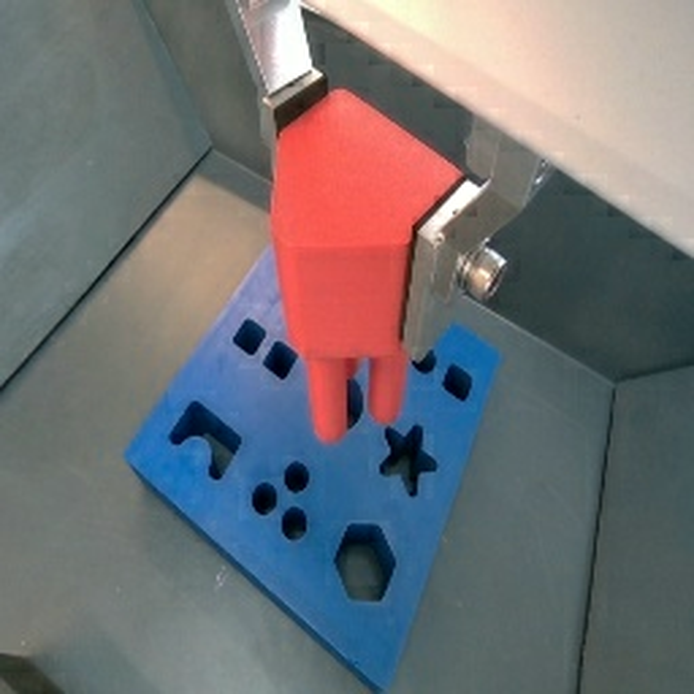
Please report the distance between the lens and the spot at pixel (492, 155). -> From the lens, the spot at pixel (492, 155) is about 3.7 inches away.
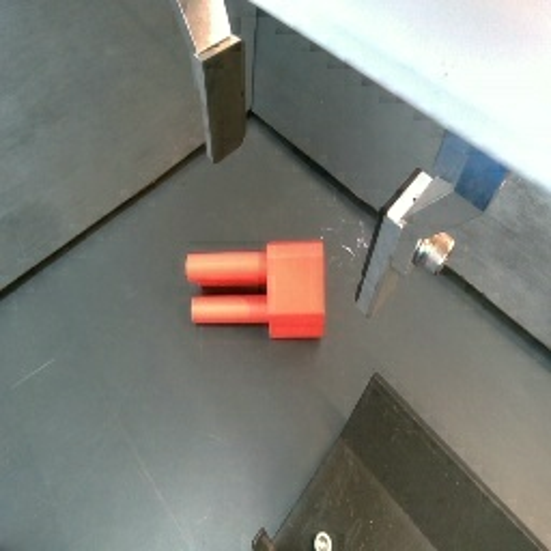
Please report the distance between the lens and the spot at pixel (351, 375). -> From the lens, the spot at pixel (351, 375) is about 9.8 inches away.
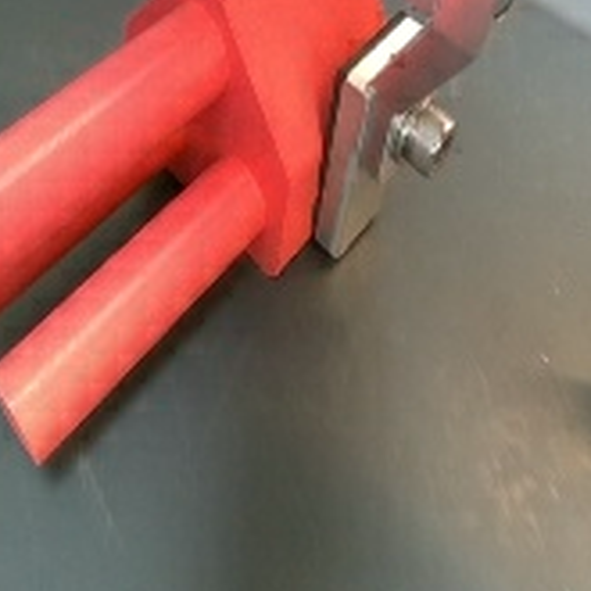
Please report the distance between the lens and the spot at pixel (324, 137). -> From the lens, the spot at pixel (324, 137) is about 5.0 inches away.
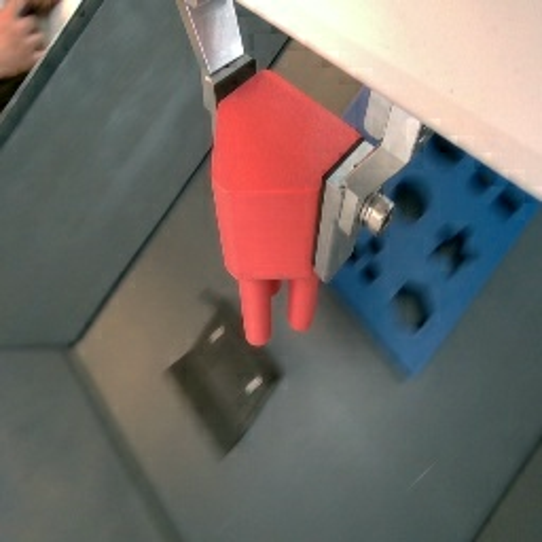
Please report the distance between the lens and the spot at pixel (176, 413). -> From the lens, the spot at pixel (176, 413) is about 18.9 inches away.
